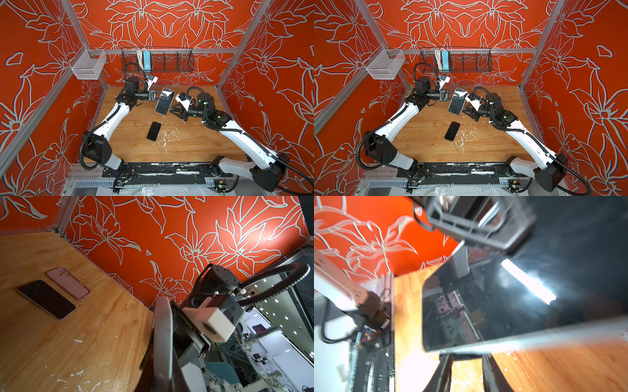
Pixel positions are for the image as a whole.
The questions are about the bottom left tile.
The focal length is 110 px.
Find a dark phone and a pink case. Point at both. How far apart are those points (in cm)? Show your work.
Dark phone: pixel (46, 298), depth ≈ 36.9 cm
Pink case: pixel (68, 285), depth ≈ 45.3 cm
Gap across the image ≈ 4.6 cm
Depth gap = 45.3 - 36.9 = 8.4 cm
Straight-line distance = sqrt(gap across the image^2 + depth gap^2) = sqrt(4.6^2 + 8.4^2) = 9.6 cm
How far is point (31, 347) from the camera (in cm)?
29.0
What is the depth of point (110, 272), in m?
0.746
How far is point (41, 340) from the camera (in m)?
0.310
